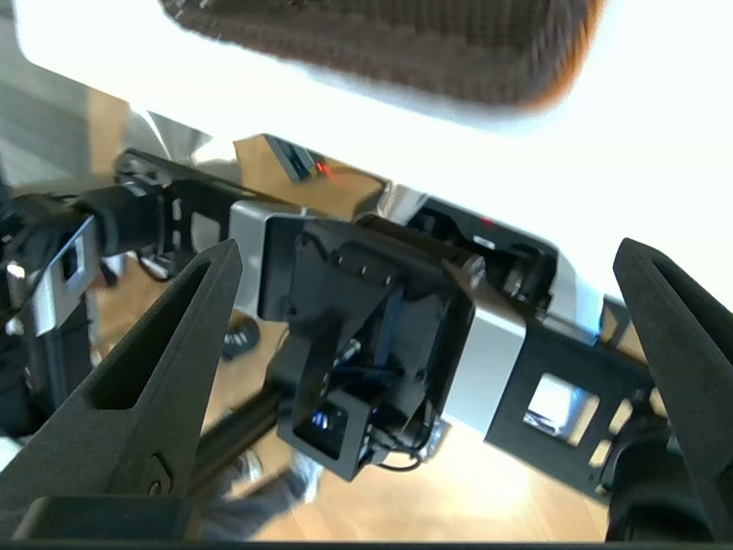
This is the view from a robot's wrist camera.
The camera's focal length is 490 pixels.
* **the surface at column 341, row 389 depth estimate:** 54.2 centimeters
* **depth reading for the surface at column 638, row 112:** 38.6 centimeters
* **the surface at column 61, row 38 → the surface at column 487, row 287 length:** 68.3 centimeters
* **the surface at column 696, row 124 distance from lens:** 36.8 centimeters
* **the surface at column 650, row 496 vs the surface at column 487, row 287 closest:** the surface at column 650, row 496
* **lens-to-surface at column 61, row 38 distance:** 70.2 centimeters
* **3D dist the surface at column 696, row 124 to the surface at column 341, row 389:** 40.9 centimeters
